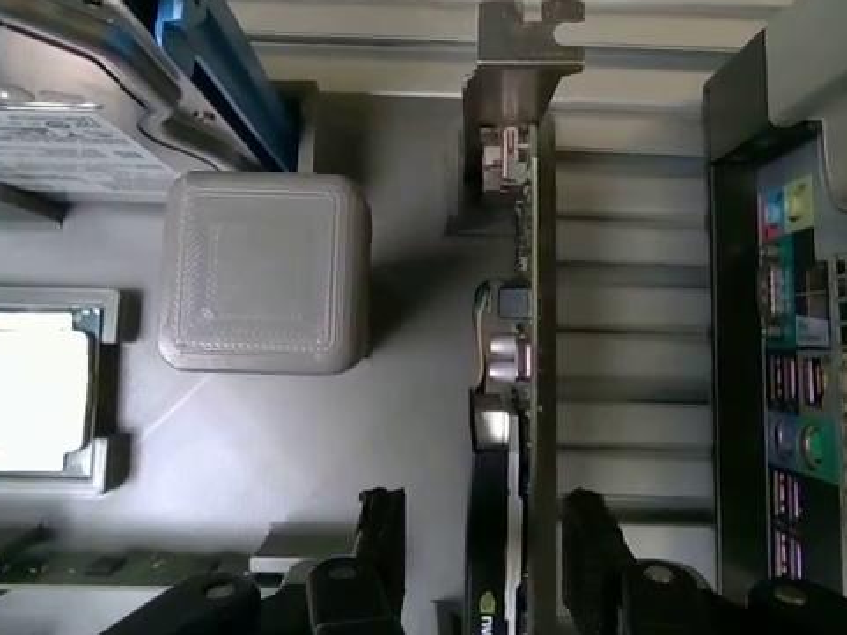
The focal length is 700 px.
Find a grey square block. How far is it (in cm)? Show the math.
Position in the image: (263, 271)
Edges: (163, 269), (369, 276)
Size in the image = sqrt((369 - 163)^2 + (276 - 269)^2) = 206 px
Real size: about 2.9 cm
Distance = focal length * real size / size in the image = 700 * 2.9 / 206 = 9.9 cm
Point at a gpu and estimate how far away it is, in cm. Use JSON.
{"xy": [532, 261], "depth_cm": 16.2}
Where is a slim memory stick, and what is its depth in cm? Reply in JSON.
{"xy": [62, 567], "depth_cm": 21.1}
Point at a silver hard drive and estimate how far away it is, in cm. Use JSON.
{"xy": [9, 83], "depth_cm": 12.8}
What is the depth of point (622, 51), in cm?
25.3
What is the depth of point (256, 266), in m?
0.10
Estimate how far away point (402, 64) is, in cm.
25.2
